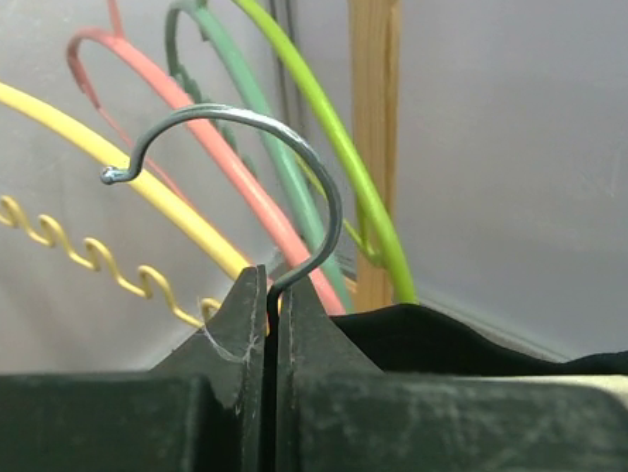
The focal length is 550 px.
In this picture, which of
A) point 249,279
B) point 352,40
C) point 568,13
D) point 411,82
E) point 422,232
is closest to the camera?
point 249,279

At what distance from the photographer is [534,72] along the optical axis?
23.59 inches

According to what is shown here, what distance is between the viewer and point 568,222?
2.198ft

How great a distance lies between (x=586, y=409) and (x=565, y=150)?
65.4 centimetres

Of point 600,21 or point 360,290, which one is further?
point 360,290

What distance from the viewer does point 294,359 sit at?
0.09 m

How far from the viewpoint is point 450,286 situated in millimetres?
848

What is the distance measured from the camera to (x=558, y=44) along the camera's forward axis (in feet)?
1.86

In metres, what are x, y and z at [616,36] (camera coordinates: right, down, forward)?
(0.286, -0.190, 0.533)

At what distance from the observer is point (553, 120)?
61.4 centimetres

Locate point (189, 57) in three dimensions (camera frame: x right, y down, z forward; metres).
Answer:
(-0.152, -0.219, 0.663)

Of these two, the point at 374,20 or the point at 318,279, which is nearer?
the point at 318,279

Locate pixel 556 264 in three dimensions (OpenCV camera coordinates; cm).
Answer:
(30.3, 3.6, 71.1)

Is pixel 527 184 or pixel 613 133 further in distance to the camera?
pixel 527 184

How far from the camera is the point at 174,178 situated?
0.71 metres

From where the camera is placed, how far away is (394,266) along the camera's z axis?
11.73 inches

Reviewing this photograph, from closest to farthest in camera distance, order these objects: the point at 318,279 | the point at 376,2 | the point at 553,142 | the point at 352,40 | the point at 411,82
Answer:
the point at 318,279 < the point at 376,2 < the point at 352,40 < the point at 553,142 < the point at 411,82

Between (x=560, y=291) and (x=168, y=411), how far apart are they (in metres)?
0.77

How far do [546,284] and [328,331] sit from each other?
0.70m

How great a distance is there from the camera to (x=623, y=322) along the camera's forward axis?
69.7 centimetres

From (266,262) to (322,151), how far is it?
0.21m

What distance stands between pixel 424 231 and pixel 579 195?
22.9cm

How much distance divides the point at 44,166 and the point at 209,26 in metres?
0.32
